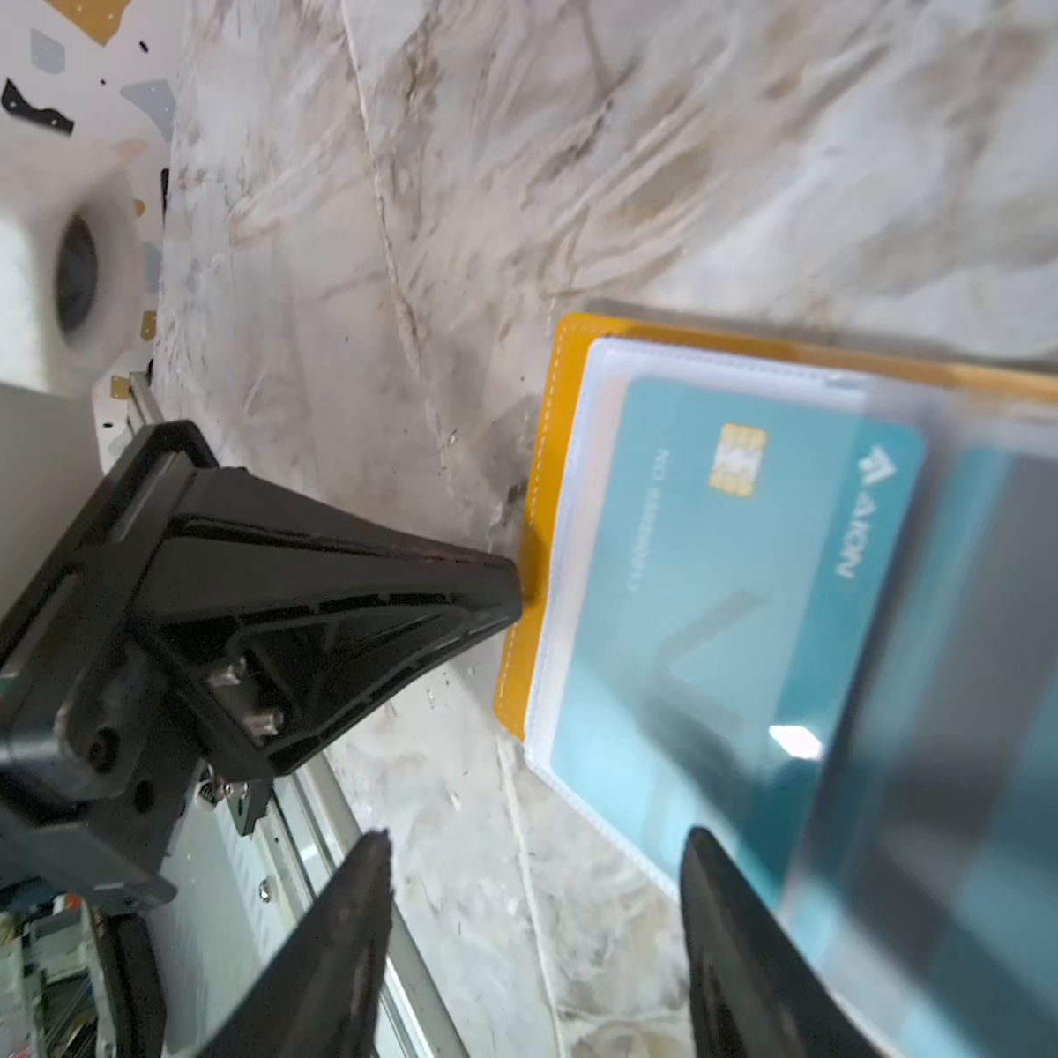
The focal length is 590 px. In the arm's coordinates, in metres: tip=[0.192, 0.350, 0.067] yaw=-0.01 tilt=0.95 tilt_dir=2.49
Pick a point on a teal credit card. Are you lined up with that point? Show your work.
Teal credit card: pixel (756, 490)
Spot straight below the gripper: (656, 799)
Error right in the image ≈ 0.023 m
Error up in the image ≈ 0.055 m
Image right, in the arm's axes = (cos(yaw), sin(yaw)) = (cos(-0.01), sin(-0.01)) = (1.000, -0.010)
Image up, in the arm's axes = (-sin(yaw), cos(yaw)) = (0.010, 1.000)
Move = error right * image right + error up * image up = 0.023 * (1.000, -0.010) + 0.055 * (0.010, 1.000) = (0.024, 0.055) m
New position = tip + move = (0.192, 0.350) + (0.024, 0.055) = (0.216, 0.405) m
Distance to move = sqrt(0.024^2 + 0.055^2) = 0.060 m
Lined up (within 0.02 m)? 0.060 >= 0.02, so no
